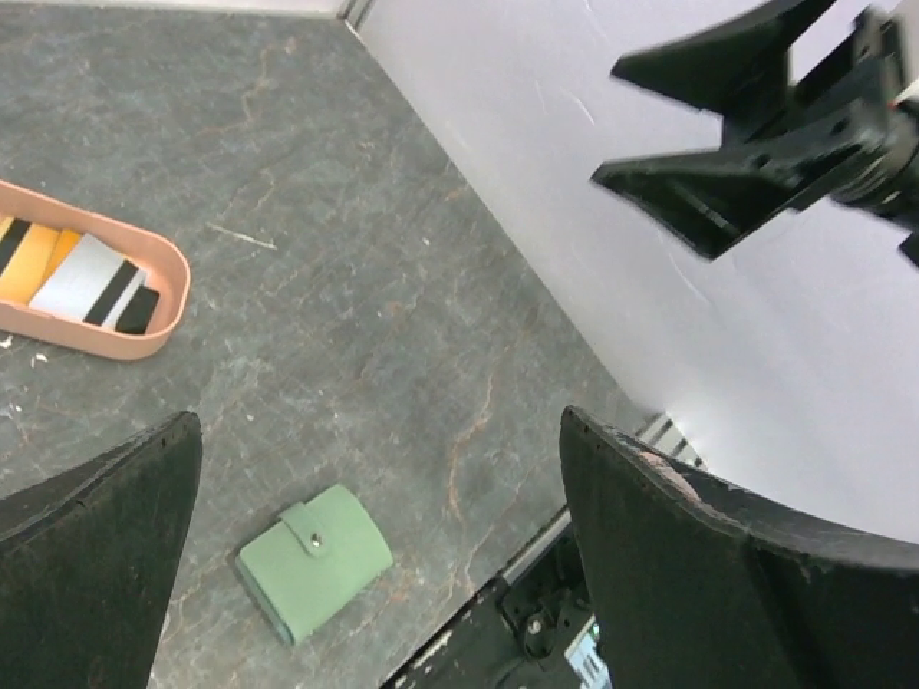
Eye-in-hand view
The sage-green card holder is at a depth of 45.7cm.
The sage-green card holder measures 10.6cm across.
